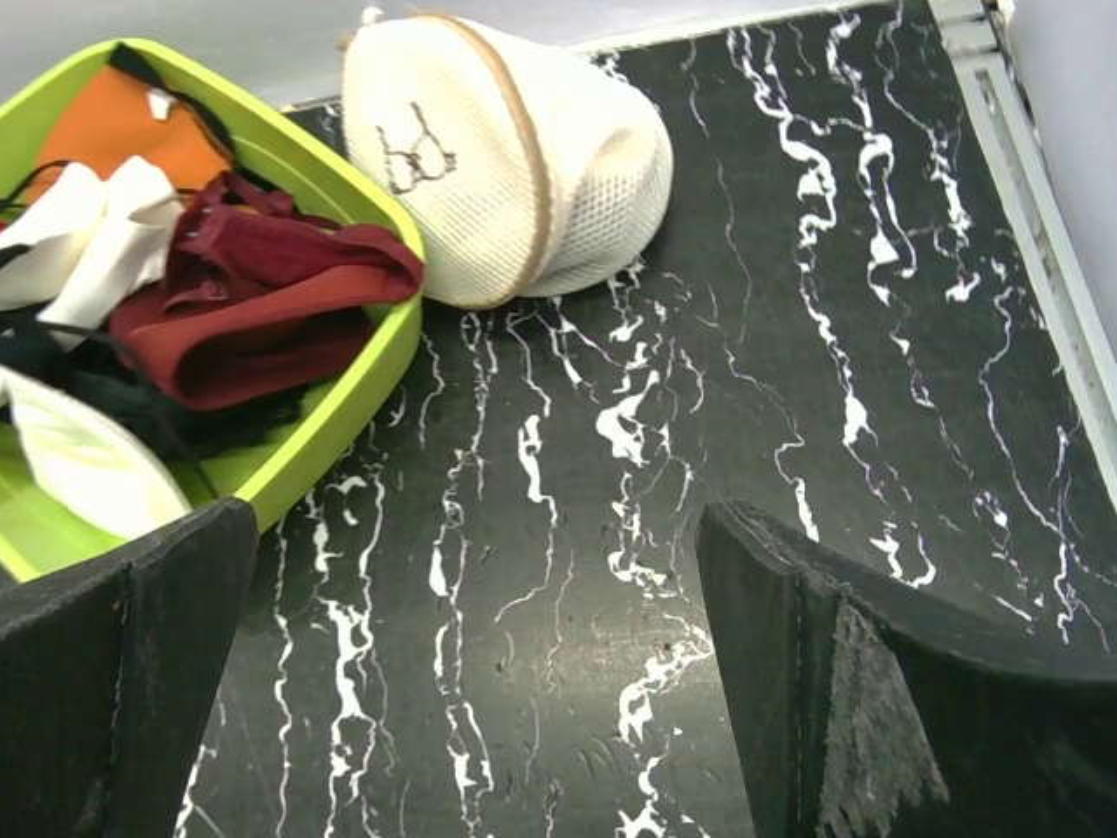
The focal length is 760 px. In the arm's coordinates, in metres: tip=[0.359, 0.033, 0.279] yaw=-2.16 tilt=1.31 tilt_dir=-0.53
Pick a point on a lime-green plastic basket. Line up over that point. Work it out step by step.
Lime-green plastic basket: pixel (34, 533)
Going straight down, the gripper lands at: (595, 669)
Gap right in the image ≈ -0.290 m
Gap up in the image ≈ 0.071 m
Image right, in the arm's axes = (cos(yaw), sin(yaw)) = (cos(-2.16), sin(-2.16)) = (-0.556, -0.831)
Image up, in the arm's axes = (-sin(yaw), cos(yaw)) = (0.831, -0.556)
Move = gap right × image right + gap up × image up = -0.290 × (-0.556, -0.831) + 0.071 × (0.831, -0.556) = (0.220, 0.202) m
Goal = tip + move = (0.359, 0.033) + (0.220, 0.202) = (0.579, 0.235) m
Length of the move = √(0.220² + 0.202²) = 0.299 m
Lined up to begin with (within 0.02 m)? 0.299 ≥ 0.02, so no
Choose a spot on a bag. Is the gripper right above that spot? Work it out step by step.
Bag: pixel (512, 144)
Going straight down, the gripper lands at: (595, 669)
Gap right in the image ≈ -0.014 m
Gap up in the image ≈ 0.221 m
Image right, in the arm's axes = (cos(yaw), sin(yaw)) = (cos(-2.16), sin(-2.16)) = (-0.556, -0.831)
Image up, in the arm's axes = (-sin(yaw), cos(yaw)) = (0.831, -0.556)
Move = gap right × image right + gap up × image up = -0.014 × (-0.556, -0.831) + 0.221 × (0.831, -0.556) = (0.191, -0.111) m
Goal = tip + move = (0.359, 0.033) + (0.191, -0.111) = (0.550, -0.078) m
Length of the move = √(0.191² + (-0.111)²) = 0.221 m
Lined up (within 0.02 m)? 0.221 ≥ 0.02, so no
